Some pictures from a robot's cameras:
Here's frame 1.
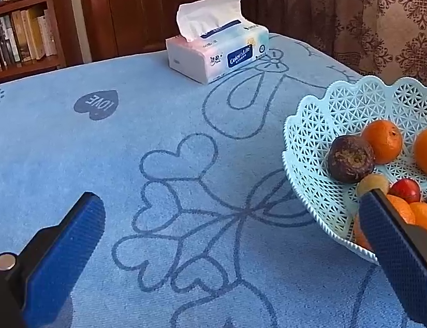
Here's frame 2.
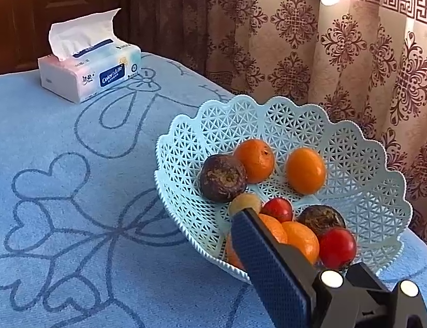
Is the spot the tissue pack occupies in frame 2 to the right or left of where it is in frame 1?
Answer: left
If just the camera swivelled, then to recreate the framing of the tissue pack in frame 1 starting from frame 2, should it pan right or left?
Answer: left
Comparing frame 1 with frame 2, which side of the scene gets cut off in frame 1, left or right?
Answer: right
